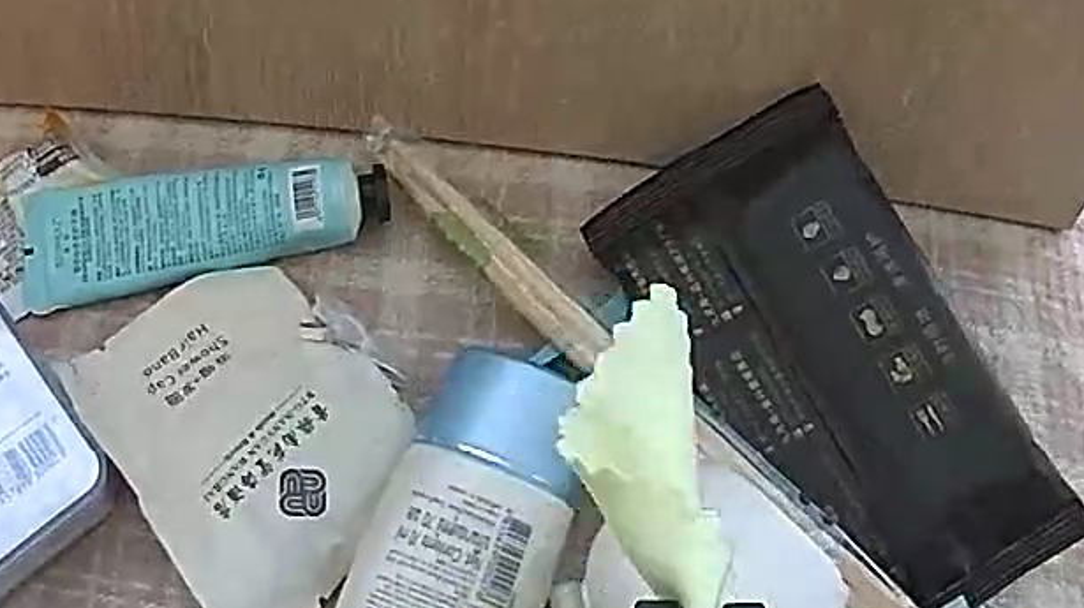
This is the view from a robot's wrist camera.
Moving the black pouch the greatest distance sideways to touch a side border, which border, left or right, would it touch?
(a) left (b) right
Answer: a
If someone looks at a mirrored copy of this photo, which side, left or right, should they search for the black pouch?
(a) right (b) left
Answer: b
